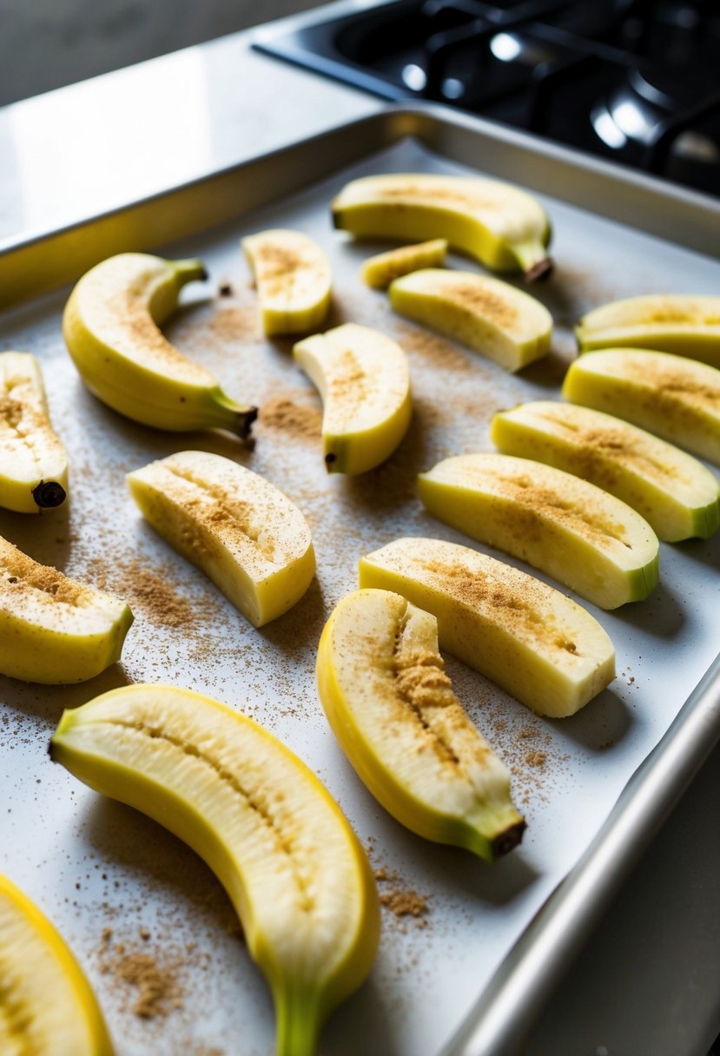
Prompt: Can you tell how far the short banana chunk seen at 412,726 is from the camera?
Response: about 46.6 centimeters

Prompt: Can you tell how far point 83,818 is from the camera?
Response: about 46.5 centimeters

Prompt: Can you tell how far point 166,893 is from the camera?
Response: about 44.5 centimeters

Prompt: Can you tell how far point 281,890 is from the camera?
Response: about 41.8 centimeters

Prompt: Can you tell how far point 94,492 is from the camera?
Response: about 58.4 centimeters

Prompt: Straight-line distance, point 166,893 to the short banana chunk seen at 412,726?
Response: about 9.2 centimeters

